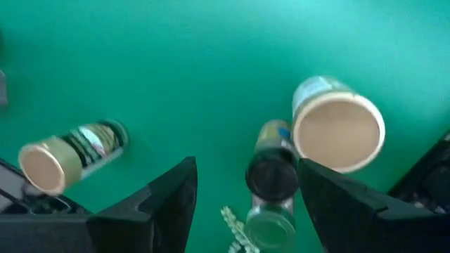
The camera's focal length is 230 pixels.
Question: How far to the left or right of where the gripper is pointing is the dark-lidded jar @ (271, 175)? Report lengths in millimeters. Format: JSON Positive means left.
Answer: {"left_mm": -22}

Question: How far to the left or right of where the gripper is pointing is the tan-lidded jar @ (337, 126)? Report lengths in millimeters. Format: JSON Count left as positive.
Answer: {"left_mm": -59}

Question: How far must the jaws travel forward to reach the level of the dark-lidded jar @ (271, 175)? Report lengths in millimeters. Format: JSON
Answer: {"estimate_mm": 57}

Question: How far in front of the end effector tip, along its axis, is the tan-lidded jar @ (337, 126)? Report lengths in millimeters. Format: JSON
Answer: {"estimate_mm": 39}

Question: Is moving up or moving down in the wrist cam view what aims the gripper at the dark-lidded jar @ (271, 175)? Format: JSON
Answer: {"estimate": "down"}

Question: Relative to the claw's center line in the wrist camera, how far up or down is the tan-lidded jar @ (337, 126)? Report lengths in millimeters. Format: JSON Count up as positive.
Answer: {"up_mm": 6}

